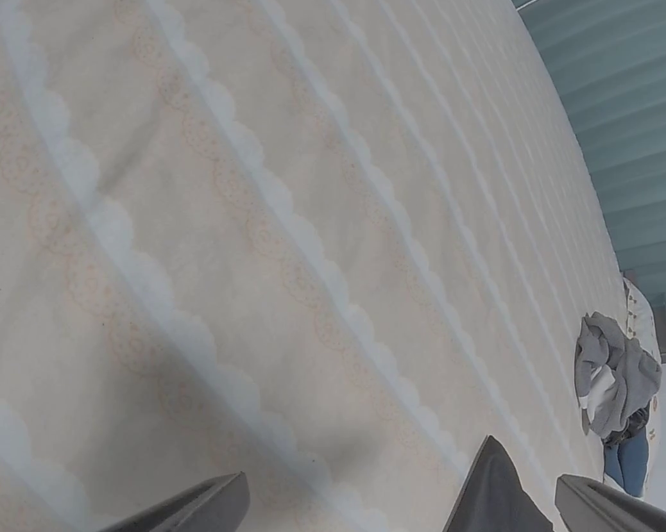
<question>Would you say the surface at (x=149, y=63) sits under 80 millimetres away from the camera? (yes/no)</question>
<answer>no</answer>
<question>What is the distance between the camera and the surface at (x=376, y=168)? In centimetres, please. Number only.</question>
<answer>22.5</answer>
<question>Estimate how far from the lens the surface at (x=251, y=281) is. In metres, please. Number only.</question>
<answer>0.154</answer>
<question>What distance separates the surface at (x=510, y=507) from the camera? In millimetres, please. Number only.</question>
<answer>211</answer>
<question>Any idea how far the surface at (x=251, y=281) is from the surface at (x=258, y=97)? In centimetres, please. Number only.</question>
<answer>10.3</answer>
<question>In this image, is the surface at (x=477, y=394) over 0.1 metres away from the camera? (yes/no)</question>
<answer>yes</answer>
